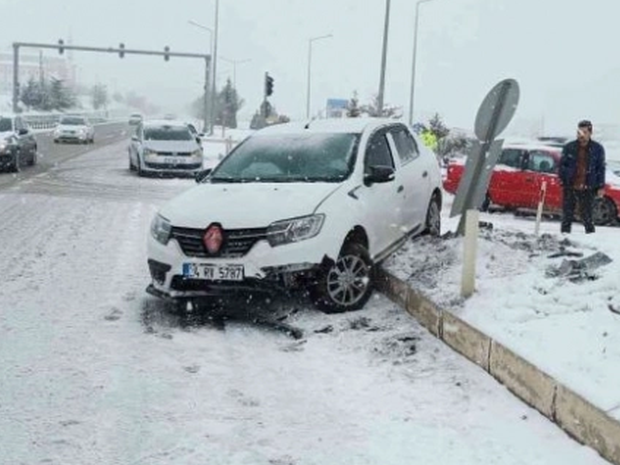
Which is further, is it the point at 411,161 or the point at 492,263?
the point at 411,161

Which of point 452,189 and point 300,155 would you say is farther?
point 452,189

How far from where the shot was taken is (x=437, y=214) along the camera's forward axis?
9535 mm

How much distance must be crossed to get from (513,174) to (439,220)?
612 cm

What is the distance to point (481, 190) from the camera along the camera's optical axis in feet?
21.8

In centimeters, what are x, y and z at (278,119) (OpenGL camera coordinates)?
(-178, 642, -4313)

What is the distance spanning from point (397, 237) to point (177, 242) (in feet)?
8.26

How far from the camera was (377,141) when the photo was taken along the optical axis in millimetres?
8000

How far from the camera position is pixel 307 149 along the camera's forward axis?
7689 mm

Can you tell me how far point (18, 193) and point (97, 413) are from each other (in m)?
11.7

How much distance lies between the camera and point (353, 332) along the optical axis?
6078 millimetres

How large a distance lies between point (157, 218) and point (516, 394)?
3.50 metres

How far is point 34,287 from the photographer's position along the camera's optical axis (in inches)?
287

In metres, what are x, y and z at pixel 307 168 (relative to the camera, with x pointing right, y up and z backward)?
(-0.02, 0.61, -7.34)

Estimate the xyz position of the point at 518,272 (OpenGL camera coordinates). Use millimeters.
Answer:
(1820, -351, -6635)

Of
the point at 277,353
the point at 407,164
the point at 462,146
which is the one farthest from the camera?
the point at 462,146

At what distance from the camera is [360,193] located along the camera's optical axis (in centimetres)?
698

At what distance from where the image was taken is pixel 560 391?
14.1 ft

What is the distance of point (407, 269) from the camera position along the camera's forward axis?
24.5 ft

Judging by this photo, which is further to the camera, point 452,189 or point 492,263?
point 452,189

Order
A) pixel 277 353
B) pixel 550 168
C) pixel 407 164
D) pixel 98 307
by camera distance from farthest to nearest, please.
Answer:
pixel 550 168 > pixel 407 164 > pixel 98 307 > pixel 277 353

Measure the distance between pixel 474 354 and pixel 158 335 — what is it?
239cm

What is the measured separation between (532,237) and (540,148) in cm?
751
